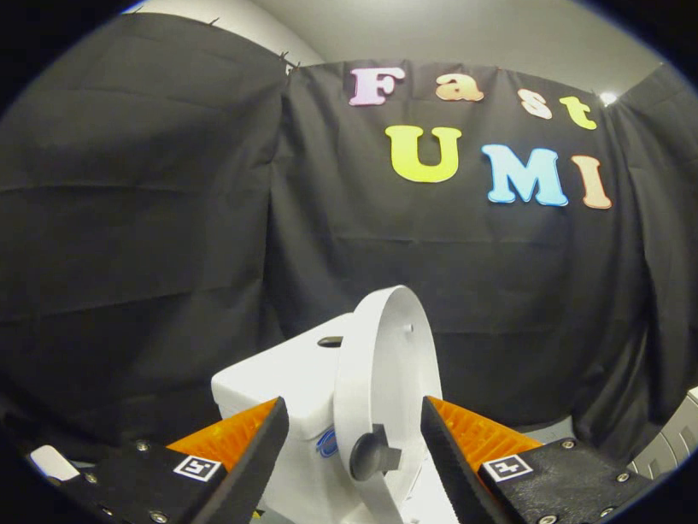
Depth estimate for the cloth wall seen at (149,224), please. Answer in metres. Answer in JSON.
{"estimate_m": 0.686}
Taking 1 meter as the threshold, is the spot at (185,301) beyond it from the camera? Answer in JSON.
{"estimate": false}
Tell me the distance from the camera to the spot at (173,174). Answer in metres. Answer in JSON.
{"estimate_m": 0.754}
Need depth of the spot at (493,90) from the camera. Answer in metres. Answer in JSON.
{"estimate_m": 1.036}
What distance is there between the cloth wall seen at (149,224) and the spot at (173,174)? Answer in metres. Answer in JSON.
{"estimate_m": 0.210}
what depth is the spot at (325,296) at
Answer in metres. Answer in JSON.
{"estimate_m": 1.036}
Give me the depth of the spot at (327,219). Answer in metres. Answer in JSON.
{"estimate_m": 1.065}
